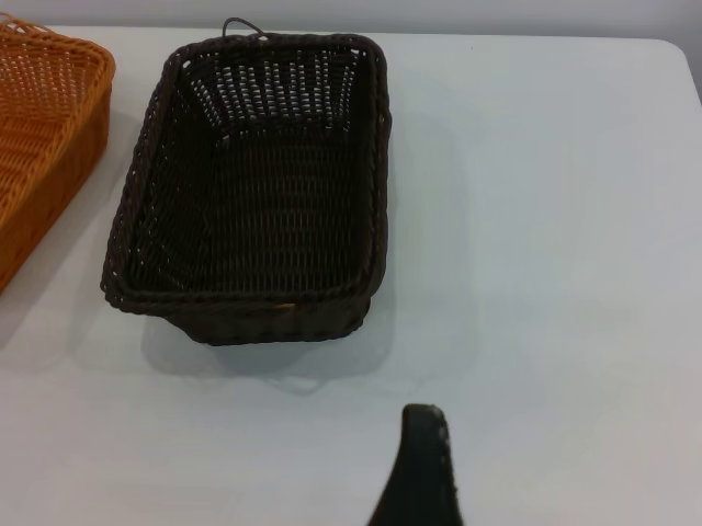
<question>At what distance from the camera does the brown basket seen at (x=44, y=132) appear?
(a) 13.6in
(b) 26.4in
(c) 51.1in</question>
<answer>b</answer>
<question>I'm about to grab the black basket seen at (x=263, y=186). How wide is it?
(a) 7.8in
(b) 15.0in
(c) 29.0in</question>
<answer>a</answer>
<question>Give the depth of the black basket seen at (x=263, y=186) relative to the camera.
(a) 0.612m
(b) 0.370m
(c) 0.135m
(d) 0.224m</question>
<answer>a</answer>
